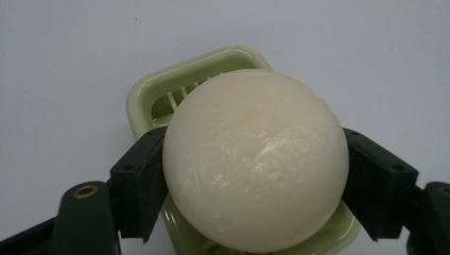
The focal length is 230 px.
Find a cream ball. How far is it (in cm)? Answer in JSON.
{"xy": [255, 152], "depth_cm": 6.7}
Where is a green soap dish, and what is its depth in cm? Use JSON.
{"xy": [158, 92], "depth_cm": 13.4}
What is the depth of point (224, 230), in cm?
6.5
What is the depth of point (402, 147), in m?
0.15
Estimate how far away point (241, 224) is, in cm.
6.4
